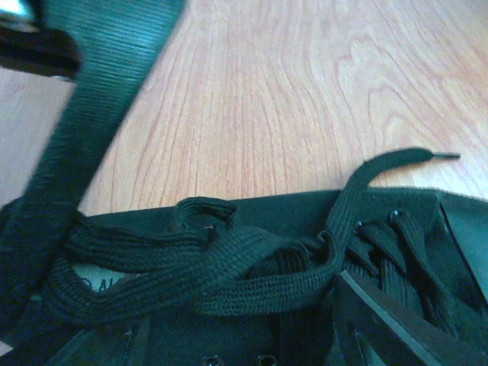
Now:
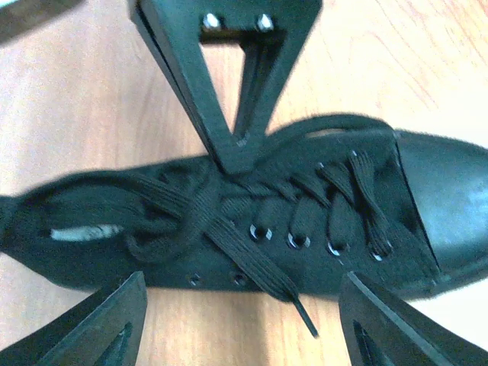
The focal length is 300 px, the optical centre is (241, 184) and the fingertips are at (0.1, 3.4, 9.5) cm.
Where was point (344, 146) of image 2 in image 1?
[381, 204]
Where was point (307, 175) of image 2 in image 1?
[348, 236]
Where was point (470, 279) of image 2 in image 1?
out of view
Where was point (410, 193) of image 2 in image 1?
[467, 265]
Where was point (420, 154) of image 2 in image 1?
[468, 219]
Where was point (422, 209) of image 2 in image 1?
[484, 285]
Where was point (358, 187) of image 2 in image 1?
[411, 256]
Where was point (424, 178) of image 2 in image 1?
[478, 248]
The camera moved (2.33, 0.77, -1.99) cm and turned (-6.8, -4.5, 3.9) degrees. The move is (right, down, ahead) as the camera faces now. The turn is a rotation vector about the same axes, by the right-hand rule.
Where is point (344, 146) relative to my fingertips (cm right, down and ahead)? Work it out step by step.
Same point in image 1: (381, 204)
Lens distortion: small
Without the rotation = (381, 204) rotated by (6.8, 4.5, -3.9) degrees = (411, 158)
Shift in x = 411 - 344 = 67 px
Pixels from centre = 411 - 241 = 170 px
Depth = (focal length * move right - pixels from centre * move ahead) / shift = (300 * 2.33 - 170 * (-1.99)) / 67 = (699 - (-338.3)) / 67 = 1037.3 / 67 = 15.5 cm
Right of the camera = (x - centre x) * depth / focal length = (344 - 241) * 15.5 / 300 = 5.3 cm
Down from the camera = (y - centre y) * depth / focal length = (146 - 184) * 15.5 / 300 = -2.0 cm
Offset = (right, down, depth) - fingertips = (5.3, -2.0, 15.5) - (0.1, 3.4, 9.5) = (5.2, -5.4, 6.0) cm
Between the fingers? no
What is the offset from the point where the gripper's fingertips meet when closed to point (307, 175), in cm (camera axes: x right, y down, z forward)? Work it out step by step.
Same point in image 1: (348, 236)
Lens distortion: small
Without the rotation = (348, 236) rotated by (6.8, 4.5, -3.9) degrees = (376, 193)
Shift in x = 376 - 307 = 69 px
Pixels from centre = 376 - 241 = 135 px
Depth = (focal length * move right - pixels from centre * move ahead) / shift = (300 * 2.33 - 135 * (-1.99)) / 69 = (699 - (-268.65)) / 69 = 967.65 / 69 = 14.0 cm
Right of the camera = (x - centre x) * depth / focal length = (307 - 241) * 14.0 / 300 = 3.1 cm
Down from the camera = (y - centre y) * depth / focal length = (175 - 184) * 14.0 / 300 = -0.4 cm
Offset = (right, down, depth) - fingertips = (3.1, -0.4, 14.0) - (0.1, 3.4, 9.5) = (3.0, -3.8, 4.5) cm
Between the fingers? no
